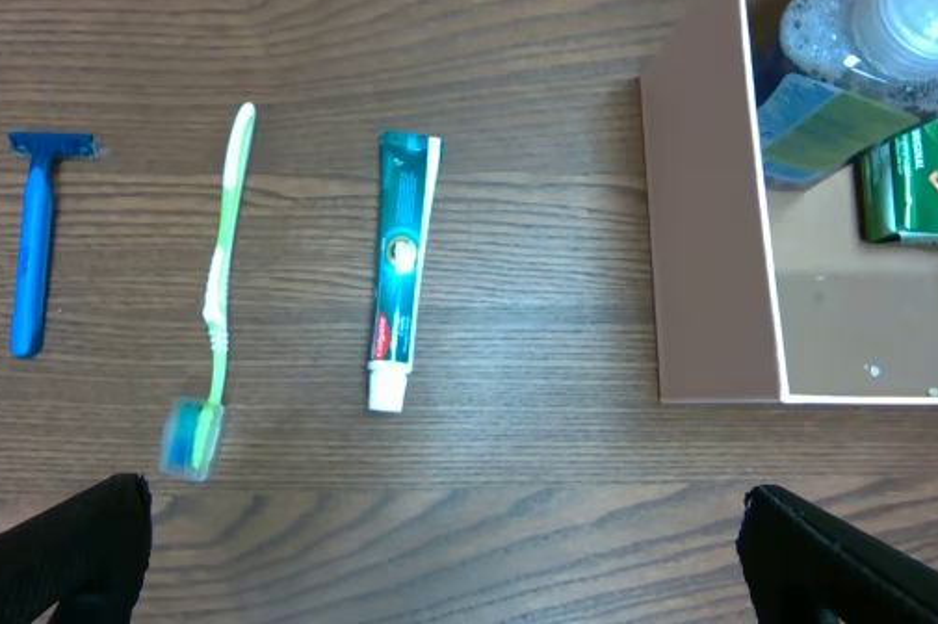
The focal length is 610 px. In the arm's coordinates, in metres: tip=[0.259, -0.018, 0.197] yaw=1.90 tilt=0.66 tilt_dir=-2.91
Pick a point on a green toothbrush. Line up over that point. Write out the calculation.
Green toothbrush: at (197, 416)
Spot straight below the gripper: (413, 443)
Error right in the picture ≈ -0.100 m
Error up in the picture ≈ 0.012 m
Picture right, in the arm's axes = (cos(yaw), sin(yaw)) = (cos(1.90), sin(1.90)) = (-0.323, 0.946)
Picture up, in the arm's axes = (-sin(yaw), cos(yaw)) = (-0.946, -0.323)
Move = error right × picture right + error up × picture up = -0.100 × (-0.323, 0.946) + 0.012 × (-0.946, -0.323) = (0.021, -0.098) m
Goal = tip + move = (0.259, -0.018) + (0.021, -0.098) = (0.280, -0.116) m
Distance to move = √(0.021² + (-0.098)²) = 0.100 m
Lined up to begin with (within 0.02 m)? 0.100 ≥ 0.02, so no
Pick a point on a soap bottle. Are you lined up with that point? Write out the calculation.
Soap bottle: at (866, 69)
Spot straight below the gripper: (413, 443)
Error right in the picture ≈ 0.170 m
Error up in the picture ≈ 0.146 m
Picture right, in the arm's axes = (cos(yaw), sin(yaw)) = (cos(1.90), sin(1.90)) = (-0.323, 0.946)
Picture up, in the arm's axes = (-sin(yaw), cos(yaw)) = (-0.946, -0.323)
Move = error right × picture right + error up × picture up = 0.170 × (-0.323, 0.946) + 0.146 × (-0.946, -0.323) = (-0.193, 0.114) m
Goal = tip + move = (0.259, -0.018) + (-0.193, 0.114) = (0.066, 0.096) m
Distance to move = √((-0.193)² + 0.114²) = 0.224 m
Lined up (within 0.02 m)? 0.224 ≥ 0.02, so no
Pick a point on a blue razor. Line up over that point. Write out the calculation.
Blue razor: at (49, 147)
Spot straight below the gripper: (413, 443)
Error right in the picture ≈ -0.186 m
Error up in the picture ≈ 0.144 m
Picture right, in the arm's axes = (cos(yaw), sin(yaw)) = (cos(1.90), sin(1.90)) = (-0.323, 0.946)
Picture up, in the arm's axes = (-sin(yaw), cos(yaw)) = (-0.946, -0.323)
Move = error right × picture right + error up × picture up = -0.186 × (-0.323, 0.946) + 0.144 × (-0.946, -0.323) = (-0.076, -0.222) m
Goal = tip + move = (0.259, -0.018) + (-0.076, -0.222) = (0.183, -0.240) m
Distance to move = √((-0.076)² + (-0.222)²) = 0.235 m
Lined up to begin with (within 0.02 m)? 0.235 ≥ 0.02, so no
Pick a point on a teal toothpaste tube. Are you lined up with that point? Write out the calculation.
Teal toothpaste tube: at (407, 149)
Spot straight below the gripper: (413, 443)
Error right in the picture ≈ -0.006 m
Error up in the picture ≈ 0.150 m
Picture right, in the arm's axes = (cos(yaw), sin(yaw)) = (cos(1.90), sin(1.90)) = (-0.323, 0.946)
Picture up, in the arm's axes = (-sin(yaw), cos(yaw)) = (-0.946, -0.323)
Move = error right × picture right + error up × picture up = -0.006 × (-0.323, 0.946) + 0.150 × (-0.946, -0.323) = (-0.140, -0.054) m
Goal = tip + move = (0.259, -0.018) + (-0.140, -0.054) = (0.119, -0.072) m
Distance to move = √((-0.140)² + (-0.054)²) = 0.150 m
Lined up (within 0.02 m)? 0.150 ≥ 0.02, so no
